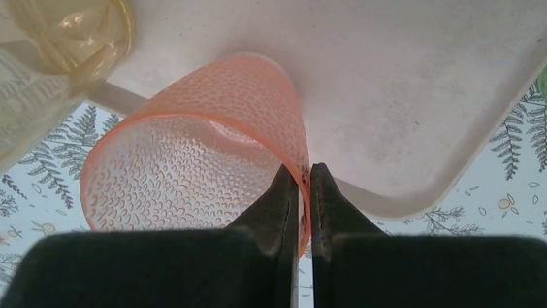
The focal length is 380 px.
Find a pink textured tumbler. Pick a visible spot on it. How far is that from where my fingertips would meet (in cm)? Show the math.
Where the fingertips would meet: at (307, 170), depth ≈ 14.9 cm
Pink textured tumbler: at (201, 151), depth ≈ 17.2 cm
Ahead = object depth − fingertip depth = 17.2 − 14.9 = 2.3 cm
Right of the fingertips ≈ -4.8 cm
Down from the fingertips ≈ -0.5 cm
Straight-line distance = √(ahead² + right² + down²) = √(2.3² + (-4.8)² + (-0.5)²) = 5.3 cm
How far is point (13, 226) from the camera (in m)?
0.263
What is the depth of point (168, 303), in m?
0.031
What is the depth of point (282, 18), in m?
0.196
